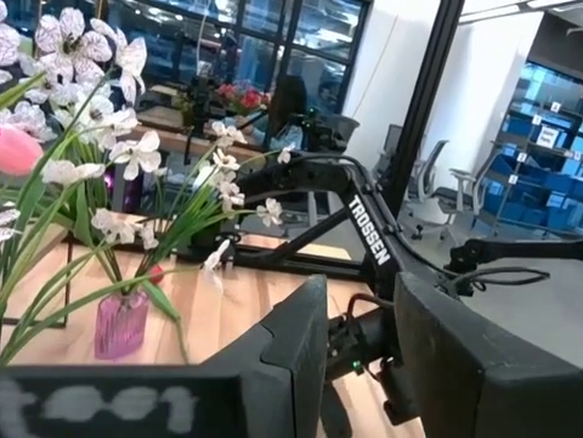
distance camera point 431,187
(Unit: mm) Somewhere near 4433 mm.
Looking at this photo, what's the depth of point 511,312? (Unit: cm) The camera is 303.7 cm from point 511,312.
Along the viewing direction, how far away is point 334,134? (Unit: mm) About 2044 mm.
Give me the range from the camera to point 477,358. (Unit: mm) Estimated at 59 mm.
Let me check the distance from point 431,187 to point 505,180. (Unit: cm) It's about 117.9 cm.
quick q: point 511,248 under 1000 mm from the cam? Yes
